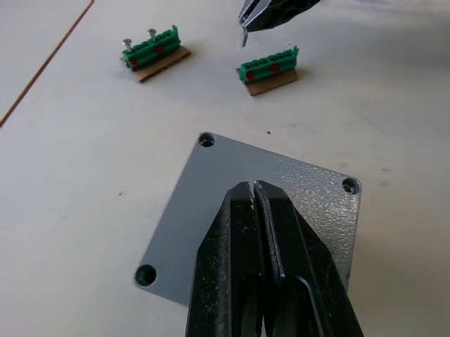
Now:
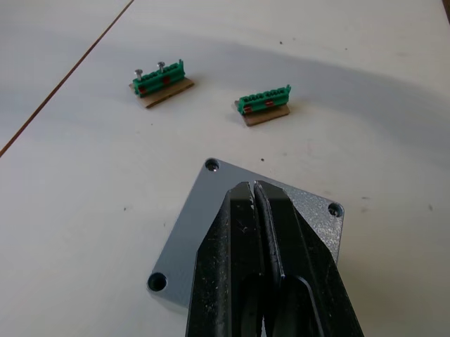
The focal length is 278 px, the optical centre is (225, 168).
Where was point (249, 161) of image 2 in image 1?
[253, 134]
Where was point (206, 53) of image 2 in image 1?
[203, 17]
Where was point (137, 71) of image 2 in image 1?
[125, 41]
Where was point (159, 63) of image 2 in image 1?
[150, 31]
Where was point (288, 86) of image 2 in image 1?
[295, 47]
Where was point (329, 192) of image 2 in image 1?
[344, 163]
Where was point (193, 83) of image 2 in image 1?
[189, 52]
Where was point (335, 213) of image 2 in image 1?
[351, 190]
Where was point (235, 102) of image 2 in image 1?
[237, 69]
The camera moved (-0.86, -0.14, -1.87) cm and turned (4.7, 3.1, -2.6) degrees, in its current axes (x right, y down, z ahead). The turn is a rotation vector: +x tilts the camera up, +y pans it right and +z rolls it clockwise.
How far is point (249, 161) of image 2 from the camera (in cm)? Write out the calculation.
Same point in image 1: (253, 134)
Lens distortion: small
With the camera's turn undone = (253, 134) rotated by (-4.7, -3.1, 2.6) degrees = (239, 158)
Shift in x = 239 - 249 = -10 px
Pixels from centre = 239 - 225 = 14 px
Depth = (focal length * move right - pixels from centre * move ahead) / shift = (278 * (-0.86) - 14 * (-1.87)) / (-10) = (-239.08 - (-26.18)) / (-10) = -212.9 / (-10) = 21.3 cm
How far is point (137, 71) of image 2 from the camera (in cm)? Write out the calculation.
Same point in image 1: (125, 41)
Lens distortion: small
With the camera's turn undone = (125, 41) rotated by (-4.7, -3.1, 2.6) degrees = (117, 61)
Shift in x = 117 - 137 = -20 px
Pixels from centre = 117 - 225 = -108 px
Depth = (focal length * move right - pixels from centre * move ahead) / shift = (278 * (-0.86) - (-108) * (-1.87)) / (-20) = (-239.08 - 201.96) / (-20) = -441.04 / (-20) = 22.1 cm
